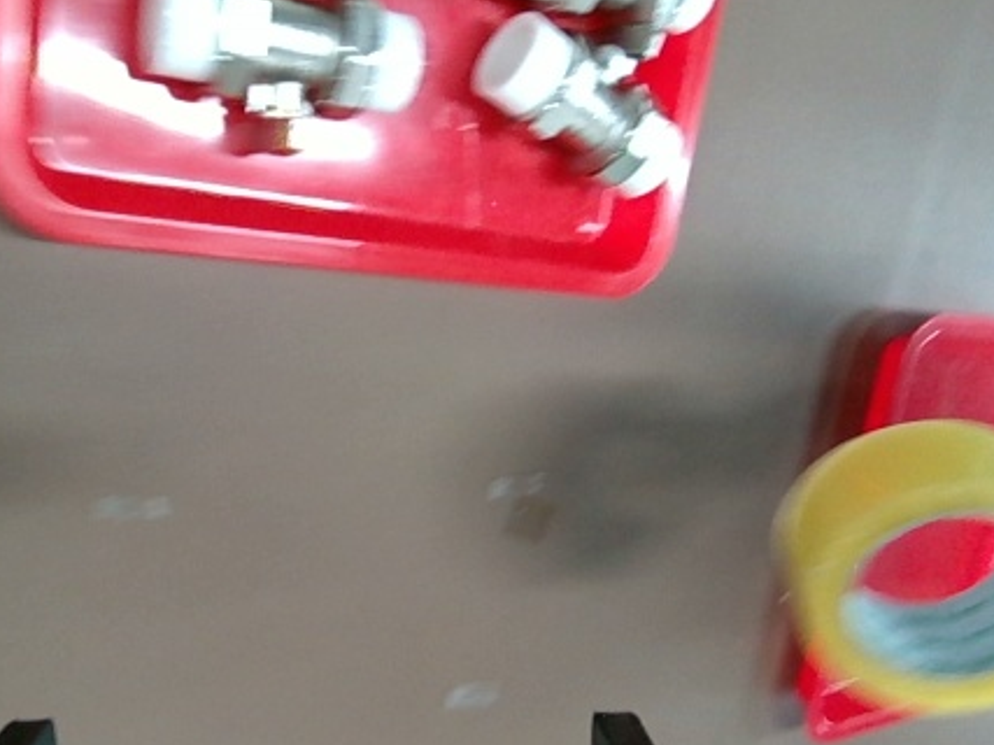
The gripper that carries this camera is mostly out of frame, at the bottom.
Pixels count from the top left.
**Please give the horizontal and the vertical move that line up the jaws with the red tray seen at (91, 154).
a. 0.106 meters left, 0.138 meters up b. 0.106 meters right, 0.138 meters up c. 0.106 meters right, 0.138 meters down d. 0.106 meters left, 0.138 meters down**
a

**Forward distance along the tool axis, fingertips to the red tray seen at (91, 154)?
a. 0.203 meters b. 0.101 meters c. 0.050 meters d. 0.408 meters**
a

